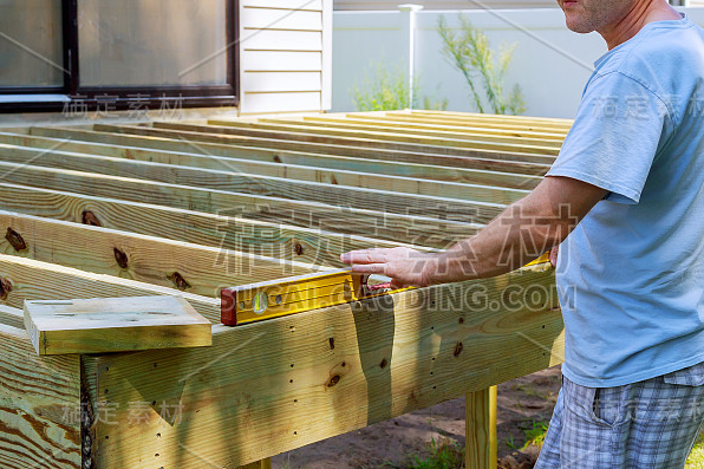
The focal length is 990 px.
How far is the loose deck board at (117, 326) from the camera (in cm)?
194.6
